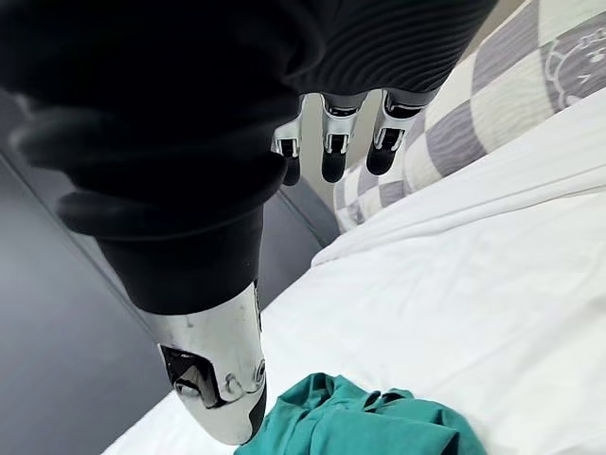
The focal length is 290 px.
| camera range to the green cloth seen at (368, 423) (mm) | 197 |
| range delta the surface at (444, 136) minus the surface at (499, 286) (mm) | 351 |
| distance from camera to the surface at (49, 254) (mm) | 1198 |
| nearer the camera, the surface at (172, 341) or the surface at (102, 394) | surface at (172, 341) |
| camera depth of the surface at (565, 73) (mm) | 435 |
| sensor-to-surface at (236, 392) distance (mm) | 78 |
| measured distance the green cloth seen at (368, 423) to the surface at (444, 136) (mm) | 641 |
